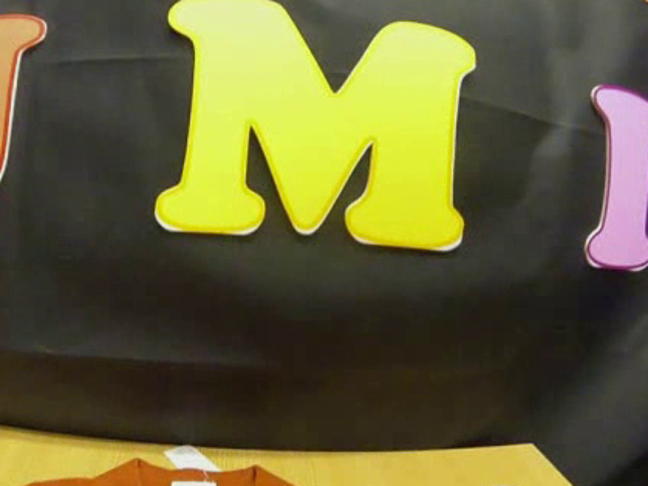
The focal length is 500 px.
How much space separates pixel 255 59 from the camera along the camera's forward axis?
511mm

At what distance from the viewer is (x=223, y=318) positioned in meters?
0.544

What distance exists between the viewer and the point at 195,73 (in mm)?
501

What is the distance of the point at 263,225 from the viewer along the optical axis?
533 mm

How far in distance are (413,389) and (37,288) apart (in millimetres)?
498

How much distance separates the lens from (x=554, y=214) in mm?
608

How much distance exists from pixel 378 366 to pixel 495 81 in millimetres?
443

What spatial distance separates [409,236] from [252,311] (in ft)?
0.677

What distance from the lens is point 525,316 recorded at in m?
0.628

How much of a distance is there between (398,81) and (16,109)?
0.435m

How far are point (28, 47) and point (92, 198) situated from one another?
231mm

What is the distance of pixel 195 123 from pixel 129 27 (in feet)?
0.523

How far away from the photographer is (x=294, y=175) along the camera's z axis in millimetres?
533

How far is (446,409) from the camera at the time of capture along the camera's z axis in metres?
0.650

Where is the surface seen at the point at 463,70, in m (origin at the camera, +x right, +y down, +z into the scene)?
(0.183, -0.246, 0.574)

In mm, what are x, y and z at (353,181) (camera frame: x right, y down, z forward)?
(35, -78, 551)

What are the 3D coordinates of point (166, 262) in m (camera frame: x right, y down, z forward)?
(-0.170, 0.022, 0.516)

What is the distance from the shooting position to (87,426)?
573mm
